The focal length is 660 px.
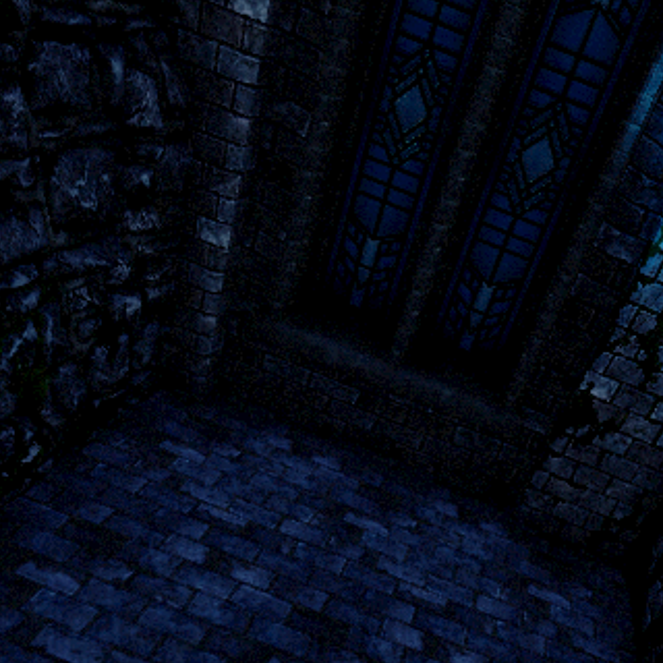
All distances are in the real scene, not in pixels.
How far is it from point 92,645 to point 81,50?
3.25 m

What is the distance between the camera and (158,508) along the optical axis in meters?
4.55

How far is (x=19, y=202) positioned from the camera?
13.1 ft

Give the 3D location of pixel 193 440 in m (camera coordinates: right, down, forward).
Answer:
(-1.06, 0.89, 5.34)

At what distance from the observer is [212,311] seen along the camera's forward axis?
555cm

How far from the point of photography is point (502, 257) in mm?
5286

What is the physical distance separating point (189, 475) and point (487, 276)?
277 cm

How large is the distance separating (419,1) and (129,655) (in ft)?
14.9

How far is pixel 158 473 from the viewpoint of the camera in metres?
4.88

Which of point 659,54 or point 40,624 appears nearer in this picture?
point 40,624

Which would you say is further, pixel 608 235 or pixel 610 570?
pixel 610 570

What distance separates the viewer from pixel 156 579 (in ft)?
13.1

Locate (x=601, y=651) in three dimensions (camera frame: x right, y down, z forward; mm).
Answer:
(1906, 2260, 4168)

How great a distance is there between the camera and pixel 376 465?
221 inches

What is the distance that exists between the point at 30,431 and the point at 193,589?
4.58 ft

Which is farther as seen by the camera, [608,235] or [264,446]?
[264,446]

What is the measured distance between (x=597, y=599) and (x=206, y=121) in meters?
4.50

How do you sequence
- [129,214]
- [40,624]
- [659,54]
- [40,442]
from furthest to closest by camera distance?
[129,214]
[40,442]
[659,54]
[40,624]

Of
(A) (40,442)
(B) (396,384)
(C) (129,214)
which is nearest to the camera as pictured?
(A) (40,442)

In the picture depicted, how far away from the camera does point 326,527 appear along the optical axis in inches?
187

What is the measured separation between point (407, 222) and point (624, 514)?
9.59 feet

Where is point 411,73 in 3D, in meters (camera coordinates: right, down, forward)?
(0.61, -1.78, 5.12)

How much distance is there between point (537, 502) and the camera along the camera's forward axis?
5.14 metres
